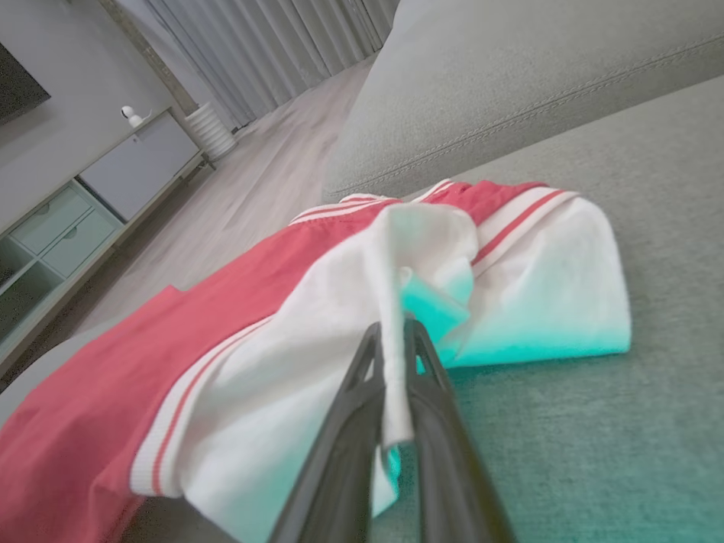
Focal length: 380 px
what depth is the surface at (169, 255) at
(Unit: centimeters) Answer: Approximately 191.8 centimeters.
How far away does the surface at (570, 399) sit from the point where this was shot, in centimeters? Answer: Approximately 9.7 centimeters.
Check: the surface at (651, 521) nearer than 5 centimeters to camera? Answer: No.
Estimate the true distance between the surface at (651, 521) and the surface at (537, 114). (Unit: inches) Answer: Approximately 14.3 inches.
